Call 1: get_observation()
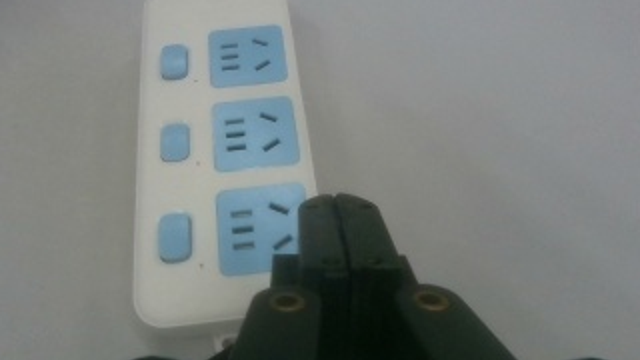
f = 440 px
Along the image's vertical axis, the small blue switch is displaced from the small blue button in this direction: up.
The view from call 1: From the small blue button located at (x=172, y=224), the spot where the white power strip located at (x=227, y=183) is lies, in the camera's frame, 0.019m right, 0.016m up and 0.008m forward.
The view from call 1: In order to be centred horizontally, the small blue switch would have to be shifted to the right.
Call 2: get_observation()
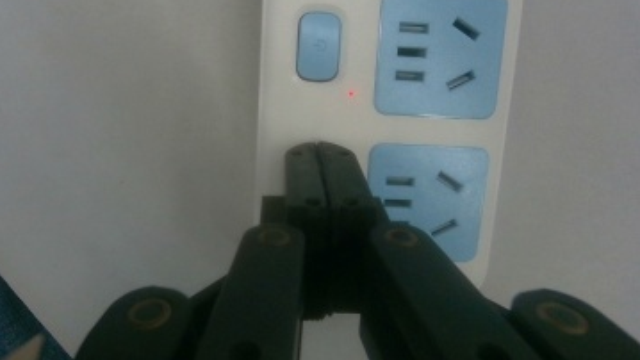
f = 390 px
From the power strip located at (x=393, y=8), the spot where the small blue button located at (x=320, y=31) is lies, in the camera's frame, 0.019m left, 0.006m down and 0.000m forward.
